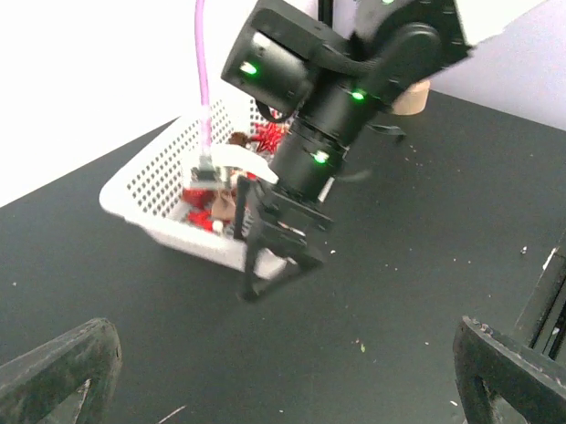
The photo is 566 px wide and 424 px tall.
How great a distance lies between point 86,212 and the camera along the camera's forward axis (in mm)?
574

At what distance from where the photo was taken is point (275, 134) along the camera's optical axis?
0.636 m

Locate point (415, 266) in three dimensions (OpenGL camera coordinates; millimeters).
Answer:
(173, -71, -464)

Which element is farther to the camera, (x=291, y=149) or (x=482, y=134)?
(x=482, y=134)

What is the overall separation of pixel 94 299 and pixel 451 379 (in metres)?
0.431

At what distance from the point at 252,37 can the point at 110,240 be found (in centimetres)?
39.8

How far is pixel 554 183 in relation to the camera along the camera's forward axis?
560mm

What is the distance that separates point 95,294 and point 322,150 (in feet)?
1.176

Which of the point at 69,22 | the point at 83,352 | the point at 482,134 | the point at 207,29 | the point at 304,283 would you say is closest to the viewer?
the point at 83,352

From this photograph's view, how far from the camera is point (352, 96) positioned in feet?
0.914

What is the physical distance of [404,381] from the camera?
36.4cm

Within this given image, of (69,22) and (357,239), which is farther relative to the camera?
(69,22)

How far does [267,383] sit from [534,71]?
2.490 ft

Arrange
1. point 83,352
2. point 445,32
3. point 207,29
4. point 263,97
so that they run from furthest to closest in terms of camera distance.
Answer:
point 207,29 → point 263,97 → point 445,32 → point 83,352

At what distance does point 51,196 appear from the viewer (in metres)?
0.606

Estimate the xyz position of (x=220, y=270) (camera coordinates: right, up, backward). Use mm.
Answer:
(-83, -78, -478)

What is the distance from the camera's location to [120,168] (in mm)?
652

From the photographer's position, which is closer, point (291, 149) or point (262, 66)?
point (262, 66)

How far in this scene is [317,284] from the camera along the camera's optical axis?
45.4 centimetres

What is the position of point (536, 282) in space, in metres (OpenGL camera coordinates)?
(0.316, -0.088, -0.438)

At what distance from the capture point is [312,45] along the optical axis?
255 millimetres

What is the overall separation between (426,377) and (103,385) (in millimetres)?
363
